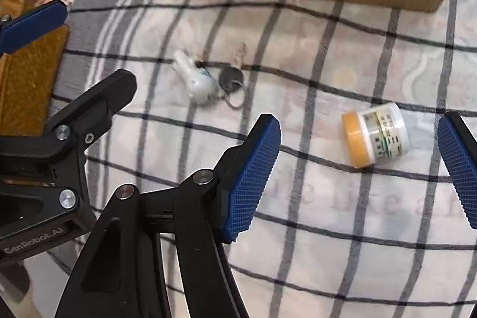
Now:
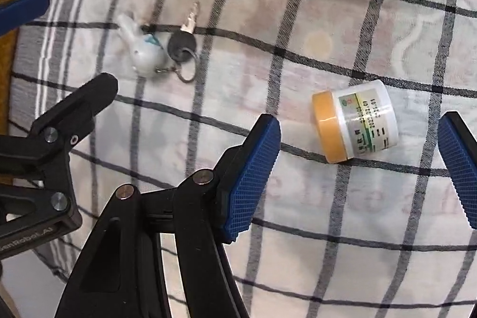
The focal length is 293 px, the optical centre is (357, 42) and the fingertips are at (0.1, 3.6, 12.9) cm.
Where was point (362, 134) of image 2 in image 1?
[381, 141]
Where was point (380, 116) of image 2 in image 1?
[395, 129]
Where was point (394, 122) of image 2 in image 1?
[406, 136]
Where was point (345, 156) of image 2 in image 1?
[367, 161]
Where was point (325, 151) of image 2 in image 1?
[351, 161]
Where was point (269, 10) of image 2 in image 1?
[304, 51]
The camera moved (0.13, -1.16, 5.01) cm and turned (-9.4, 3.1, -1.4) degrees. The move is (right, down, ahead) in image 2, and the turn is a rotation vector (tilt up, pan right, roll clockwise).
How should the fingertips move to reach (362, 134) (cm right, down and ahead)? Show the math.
Same point in image 1: (381, 141)
Lens distortion: small
With the camera's turn undone = (381, 141) rotated by (9.4, -3.1, 1.4) degrees = (363, 90)
Disparity in y = 90 - 134 = -44 px
Pixels from centre = 90 - 42 = 48 px
Depth = (focal length · move down - pixels from centre · move ahead) / disparity = (293 · (-1.16) - 48 · 5.01) / (-44) = (-339.88 - 240.48) / (-44) = -580.36 / (-44) = 13.2 cm
Right of the camera ≈ 0.2 cm
Down from the camera ≈ 4.3 cm
From the fingertips = (right, down, depth) - fingertips = (0.2, 4.3, 13.2) - (0.1, 3.6, 12.9) = (0.1, 0.7, 0.3) cm
Would the fingertips close on that exact spot? yes
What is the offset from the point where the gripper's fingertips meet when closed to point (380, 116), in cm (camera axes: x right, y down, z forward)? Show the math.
Same point in image 1: (395, 129)
Lens distortion: small
With the camera's turn undone = (395, 129) rotated by (9.4, -3.1, 1.4) degrees = (376, 79)
Disparity in y = 79 - 116 = -37 px
Pixels from centre = 79 - 42 = 37 px
Depth = (focal length · move down - pixels from centre · move ahead) / disparity = (293 · (-1.16) - 37 · 5.01) / (-37) = (-339.88 - 185.37) / (-37) = -525.25 / (-37) = 14.2 cm
Right of the camera = (x - centre x) · depth / focal length = (380 - 357) · 14.2 / 293 = 1.1 cm
Down from the camera = (y - centre y) · depth / focal length = (116 - 42) · 14.2 / 293 = 3.6 cm
From the fingertips = (right, down, depth) - fingertips = (1.1, 3.6, 14.2) - (0.1, 3.6, 12.9) = (1.0, 0.0, 1.3) cm
Would the fingertips close on that exact spot? maybe
